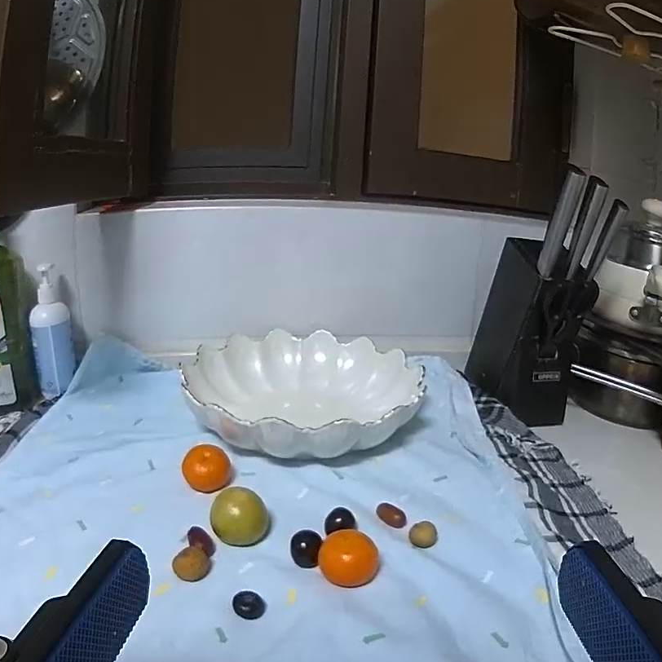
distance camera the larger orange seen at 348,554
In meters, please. 0.35 m
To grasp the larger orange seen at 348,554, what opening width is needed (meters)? 0.04 m
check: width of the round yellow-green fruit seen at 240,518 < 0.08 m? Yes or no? yes
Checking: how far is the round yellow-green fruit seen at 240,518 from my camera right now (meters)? 0.38 m
